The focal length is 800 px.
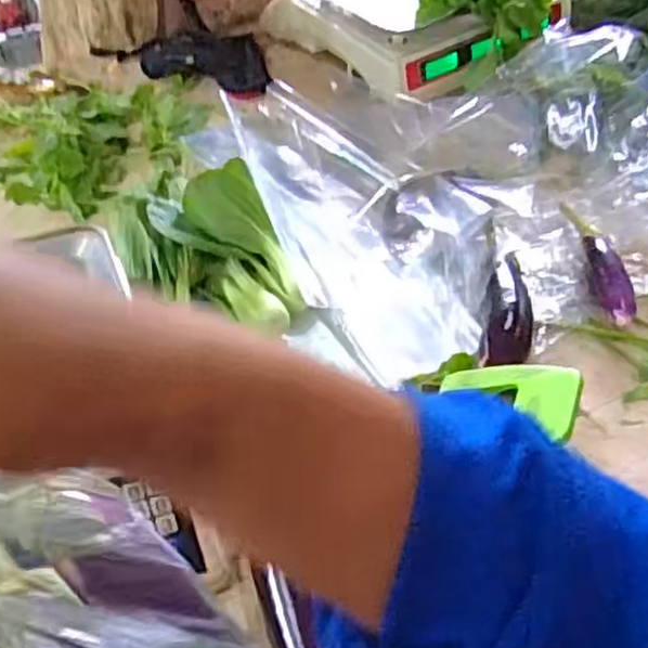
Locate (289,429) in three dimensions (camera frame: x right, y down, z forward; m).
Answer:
(-0.007, 0.023, 0.174)

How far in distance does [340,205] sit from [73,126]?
352 millimetres

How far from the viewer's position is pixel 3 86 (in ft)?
3.518

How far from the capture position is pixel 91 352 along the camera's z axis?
0.484 feet

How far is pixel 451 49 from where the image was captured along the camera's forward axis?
3.350ft

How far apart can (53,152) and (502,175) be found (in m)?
0.528

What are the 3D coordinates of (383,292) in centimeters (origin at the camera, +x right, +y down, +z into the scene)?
(6.1, -3.3, 81.4)

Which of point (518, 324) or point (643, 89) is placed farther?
point (643, 89)

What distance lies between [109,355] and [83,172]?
827 mm

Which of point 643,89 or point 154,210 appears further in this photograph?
point 643,89

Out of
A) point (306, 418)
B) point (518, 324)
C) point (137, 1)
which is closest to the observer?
point (306, 418)

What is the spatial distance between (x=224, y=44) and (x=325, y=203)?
0.371 metres

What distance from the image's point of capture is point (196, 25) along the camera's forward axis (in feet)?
3.718

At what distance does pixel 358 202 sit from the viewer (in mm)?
876

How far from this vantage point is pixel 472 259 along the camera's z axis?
783mm

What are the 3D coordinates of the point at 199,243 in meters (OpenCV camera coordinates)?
(-0.120, -0.078, 0.779)

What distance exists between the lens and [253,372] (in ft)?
0.548

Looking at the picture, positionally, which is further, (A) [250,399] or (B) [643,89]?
(B) [643,89]

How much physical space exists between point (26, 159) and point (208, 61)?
11.17 inches

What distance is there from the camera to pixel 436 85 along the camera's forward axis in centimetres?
100.7

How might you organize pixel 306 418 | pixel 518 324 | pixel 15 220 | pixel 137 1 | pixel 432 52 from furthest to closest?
pixel 137 1 > pixel 432 52 > pixel 15 220 > pixel 518 324 > pixel 306 418

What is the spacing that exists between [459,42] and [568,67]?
5.77 inches

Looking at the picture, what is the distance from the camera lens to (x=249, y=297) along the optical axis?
73.9 cm
